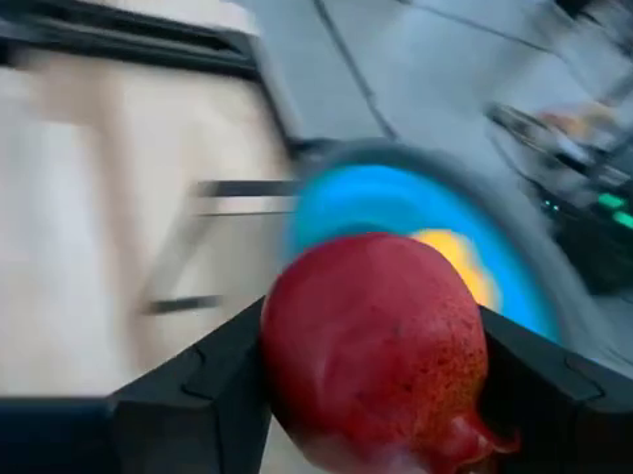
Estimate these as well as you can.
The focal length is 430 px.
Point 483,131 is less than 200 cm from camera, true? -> No.
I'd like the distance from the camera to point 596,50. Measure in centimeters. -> Approximately 379.6 cm.
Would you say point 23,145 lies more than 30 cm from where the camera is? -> Yes.
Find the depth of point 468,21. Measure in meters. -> Approximately 3.699 m.
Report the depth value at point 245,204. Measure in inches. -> Approximately 19.4 in.
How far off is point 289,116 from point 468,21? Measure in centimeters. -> Approximately 379.6 cm.
